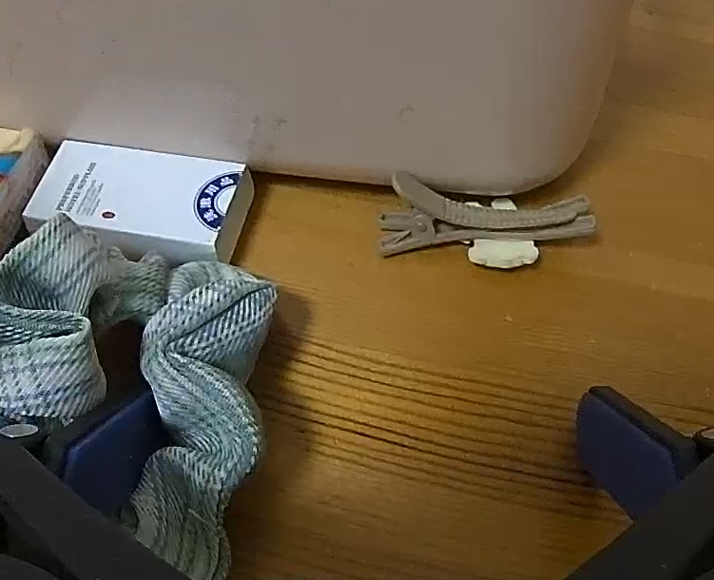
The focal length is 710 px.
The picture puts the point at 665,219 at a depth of twenty centimetres.
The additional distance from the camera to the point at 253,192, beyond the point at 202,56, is four centimetres.
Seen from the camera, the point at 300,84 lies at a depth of seventeen centimetres.
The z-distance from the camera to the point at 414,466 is sixteen centimetres.
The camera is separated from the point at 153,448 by twelve centimetres.
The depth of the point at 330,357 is seventeen centimetres.
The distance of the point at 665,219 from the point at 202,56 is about fourteen centimetres.
